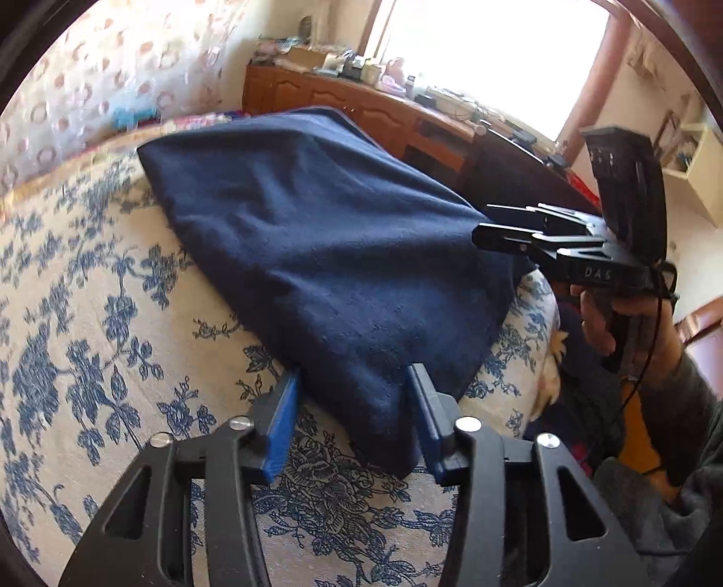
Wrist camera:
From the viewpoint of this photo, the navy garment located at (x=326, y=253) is 14.1 centimetres away.
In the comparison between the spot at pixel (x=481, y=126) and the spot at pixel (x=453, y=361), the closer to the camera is the spot at pixel (x=453, y=361).
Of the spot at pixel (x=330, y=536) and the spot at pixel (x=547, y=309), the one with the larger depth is the spot at pixel (x=547, y=309).
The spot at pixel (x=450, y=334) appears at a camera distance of 14.9 centimetres.
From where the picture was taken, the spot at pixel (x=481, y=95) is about 113.0 centimetres away.
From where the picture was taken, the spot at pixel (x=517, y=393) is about 15.7 centimetres away.
